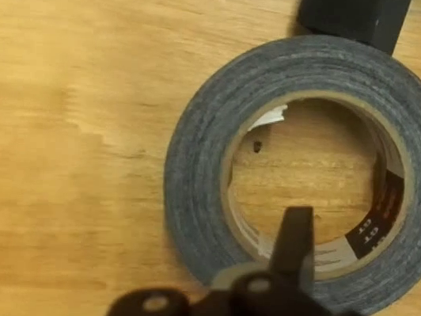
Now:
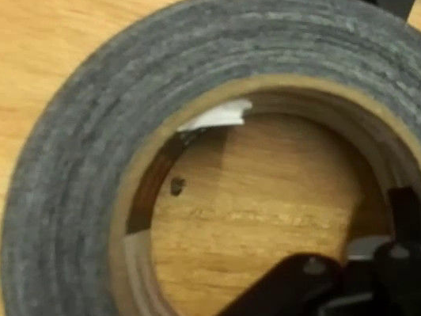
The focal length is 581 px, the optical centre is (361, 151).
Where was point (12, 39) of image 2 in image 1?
[150, 61]
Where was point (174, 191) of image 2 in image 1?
[255, 149]
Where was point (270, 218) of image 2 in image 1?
[316, 164]
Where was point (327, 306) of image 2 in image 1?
on the gripper
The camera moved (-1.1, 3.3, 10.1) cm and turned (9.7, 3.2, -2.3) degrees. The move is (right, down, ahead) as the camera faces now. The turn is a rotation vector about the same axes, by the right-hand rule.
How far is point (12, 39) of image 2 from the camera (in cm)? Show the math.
Match in image 1: (150, 61)
Lens distortion: small
With the camera's turn undone = (150, 61) rotated by (-9.7, -3.2, 2.3) degrees = (117, 150)
Disparity in y = 150 − 39 = 111 px
Pixels from centre = 150 − 151 = -1 px
Depth = (focal length × move down − pixels from centre × move ahead) ÷ disparity = (581 × 3.3 − (-1) × 10.1) ÷ 111 = (1917.3 − (-10.1)) ÷ 111 = 1927.4 ÷ 111 = 17.4 cm
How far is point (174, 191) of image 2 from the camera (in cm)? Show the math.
Match in image 1: (255, 149)
Lens distortion: small
With the camera's turn undone = (255, 149) rotated by (-9.7, -3.2, 2.3) degrees = (218, 244)
Disparity in y = 244 − 191 = 53 px
Pixels from centre = 244 − 151 = 93 px
Depth = (focal length × move down − pixels from centre × move ahead) ÷ disparity = (581 × 3.3 − 93 × 10.1) ÷ 53 = (1917.3 − 939.3) ÷ 53 = 978 ÷ 53 = 18.5 cm
